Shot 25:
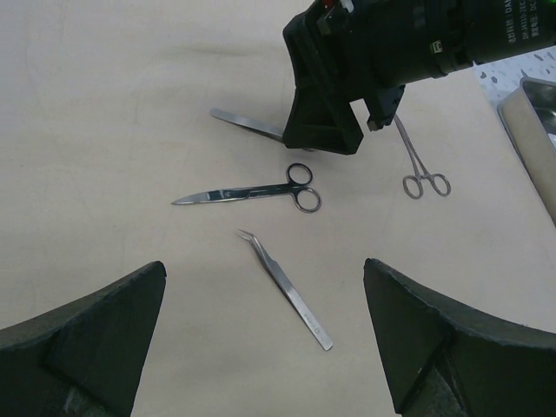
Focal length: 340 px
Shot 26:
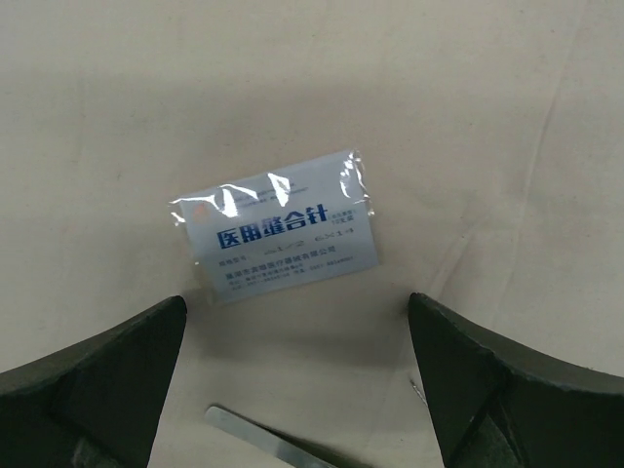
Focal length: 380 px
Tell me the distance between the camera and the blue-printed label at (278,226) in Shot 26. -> Approx. 14 cm
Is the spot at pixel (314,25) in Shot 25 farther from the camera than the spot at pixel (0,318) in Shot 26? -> Yep
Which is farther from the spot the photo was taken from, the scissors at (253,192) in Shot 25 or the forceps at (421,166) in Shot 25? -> The forceps
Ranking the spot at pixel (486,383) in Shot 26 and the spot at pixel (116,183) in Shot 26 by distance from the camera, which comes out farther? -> The spot at pixel (116,183) in Shot 26
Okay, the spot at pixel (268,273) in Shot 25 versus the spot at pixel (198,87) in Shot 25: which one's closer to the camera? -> The spot at pixel (268,273) in Shot 25
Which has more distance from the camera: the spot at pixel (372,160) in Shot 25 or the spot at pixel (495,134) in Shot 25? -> The spot at pixel (495,134) in Shot 25
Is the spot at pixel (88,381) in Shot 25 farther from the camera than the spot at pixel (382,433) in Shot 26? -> Nope
